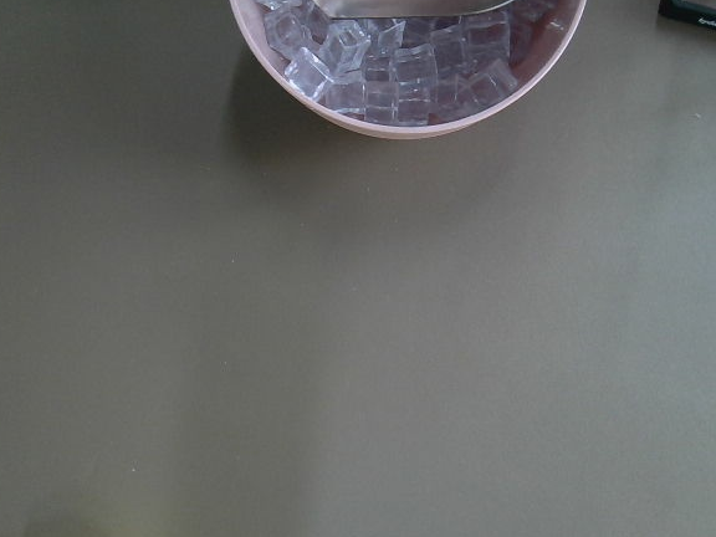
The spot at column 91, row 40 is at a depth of 415 mm.
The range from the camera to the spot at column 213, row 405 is 396 mm.
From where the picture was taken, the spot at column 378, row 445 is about 392 mm away.
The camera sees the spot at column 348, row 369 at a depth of 396 mm.
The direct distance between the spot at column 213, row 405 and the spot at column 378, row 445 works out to 117 mm.
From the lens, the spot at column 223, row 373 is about 397 mm away.
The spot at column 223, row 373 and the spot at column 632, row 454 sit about 285 mm from each other.
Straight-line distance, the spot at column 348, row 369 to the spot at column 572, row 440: 160 mm.
